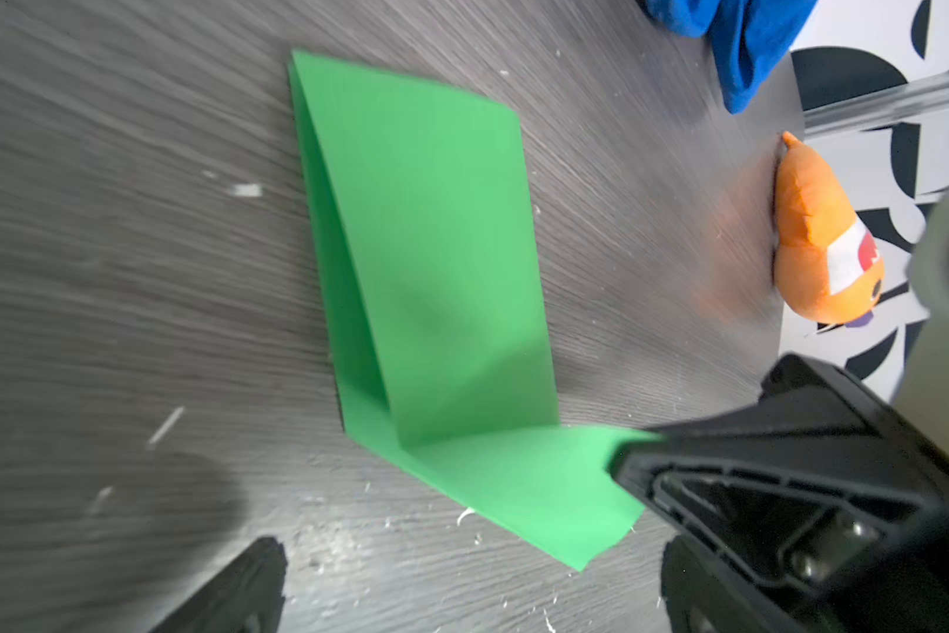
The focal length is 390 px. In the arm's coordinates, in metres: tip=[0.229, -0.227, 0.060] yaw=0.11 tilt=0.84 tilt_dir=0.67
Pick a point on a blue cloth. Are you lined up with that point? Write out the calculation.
Blue cloth: pixel (751, 26)
Going straight down, the gripper lands at: (360, 496)
Offset right in the image ≈ 0.281 m
Offset up in the image ≈ 0.244 m
Image right, in the arm's axes = (cos(yaw), sin(yaw)) = (cos(0.11), sin(0.11)) = (0.994, 0.110)
Image up, in the arm's axes = (-sin(yaw), cos(yaw)) = (-0.110, 0.994)
Move = offset right · image right + offset up · image up = 0.281 · (0.994, 0.110) + 0.244 · (-0.110, 0.994) = (0.252, 0.273) m
New position = tip + move = (0.229, -0.227) + (0.252, 0.273) = (0.481, 0.046) m
Length of the move = √(0.252² + 0.273²) = 0.372 m
Lined up (within 0.02 m)? 0.372 ≥ 0.02, so no
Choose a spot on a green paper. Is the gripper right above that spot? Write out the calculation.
Green paper: pixel (414, 168)
Going straight down, the gripper lands at: (360, 496)
Offset right in the image ≈ 0.019 m
Offset up in the image ≈ 0.101 m
Image right, in the arm's axes = (cos(yaw), sin(yaw)) = (cos(0.11), sin(0.11)) = (0.994, 0.110)
Image up, in the arm's axes = (-sin(yaw), cos(yaw)) = (-0.110, 0.994)
Move = offset right · image right + offset up · image up = 0.019 · (0.994, 0.110) + 0.101 · (-0.110, 0.994) = (0.008, 0.102) m
New position = tip + move = (0.229, -0.227) + (0.008, 0.102) = (0.237, -0.125) m
Length of the move = √(0.008² + 0.102²) = 0.102 m
Lined up (within 0.02 m)? 0.102 ≥ 0.02, so no
